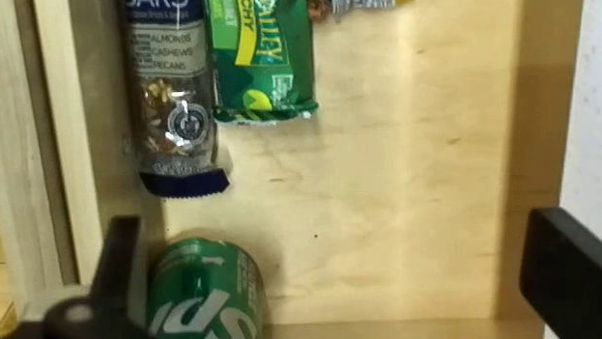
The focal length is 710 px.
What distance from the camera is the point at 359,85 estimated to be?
0.340 metres

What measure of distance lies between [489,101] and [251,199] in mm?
123

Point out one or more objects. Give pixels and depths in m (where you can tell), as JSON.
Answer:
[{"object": "green plastic-wrapped granola bar", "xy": [259, 5], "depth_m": 0.288}, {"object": "green aluminium soda can", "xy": [209, 296], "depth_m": 0.312}, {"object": "purple-and-clear plastic-wrapped nut bar", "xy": [161, 5]}]

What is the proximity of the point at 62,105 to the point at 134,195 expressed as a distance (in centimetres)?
9.1

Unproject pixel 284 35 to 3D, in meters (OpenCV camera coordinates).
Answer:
(-0.007, -0.056, 0.295)

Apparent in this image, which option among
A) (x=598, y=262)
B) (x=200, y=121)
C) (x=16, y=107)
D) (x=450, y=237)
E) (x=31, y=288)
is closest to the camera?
(x=598, y=262)

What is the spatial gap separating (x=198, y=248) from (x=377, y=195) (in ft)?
0.307

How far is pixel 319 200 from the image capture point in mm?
363

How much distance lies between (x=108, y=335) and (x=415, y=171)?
27.1 centimetres

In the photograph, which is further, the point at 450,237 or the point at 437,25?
the point at 450,237

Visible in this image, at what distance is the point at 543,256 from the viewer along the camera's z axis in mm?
158

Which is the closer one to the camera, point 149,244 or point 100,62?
point 100,62

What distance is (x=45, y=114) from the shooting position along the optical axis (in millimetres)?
236

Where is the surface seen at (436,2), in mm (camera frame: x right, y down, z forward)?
(59, -75, 327)

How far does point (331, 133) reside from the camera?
0.349 meters

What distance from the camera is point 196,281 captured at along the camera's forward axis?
322 mm

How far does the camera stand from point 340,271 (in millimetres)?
380

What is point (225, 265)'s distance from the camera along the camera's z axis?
0.339m
